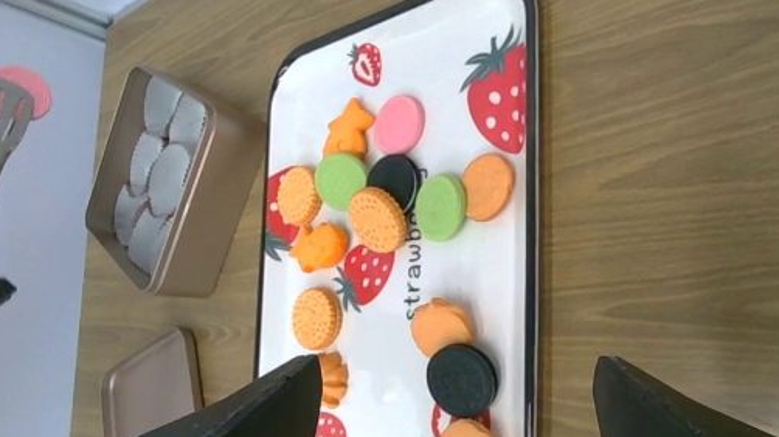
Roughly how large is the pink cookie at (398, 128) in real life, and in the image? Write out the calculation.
Real size ≈ 4.2 cm
Edges: (398, 96), (398, 152)
Size in pixels = 152 - 96 = 56 px
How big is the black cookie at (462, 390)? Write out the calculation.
Real size ≈ 4.5 cm
Edges: (462, 344), (462, 417)
Size in pixels = 417 - 344 = 73 px
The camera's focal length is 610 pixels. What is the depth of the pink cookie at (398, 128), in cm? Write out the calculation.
Depth = focal length × real size / size in pixels = 610 × 4.2 / 56 = 45.8 cm
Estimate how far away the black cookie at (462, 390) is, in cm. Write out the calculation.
Depth = focal length × real size / size in pixels = 610 × 4.5 / 73 = 37.6 cm
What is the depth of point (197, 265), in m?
0.56
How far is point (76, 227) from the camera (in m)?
0.81
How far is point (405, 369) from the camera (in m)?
0.42
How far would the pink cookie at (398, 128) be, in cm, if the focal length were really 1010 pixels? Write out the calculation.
Depth = focal length × real size / size in pixels = 1010 × 4.2 / 56 = 75.8 cm
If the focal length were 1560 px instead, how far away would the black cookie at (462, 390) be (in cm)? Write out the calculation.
Depth = focal length × real size / size in pixels = 1560 × 4.5 / 73 = 96.2 cm
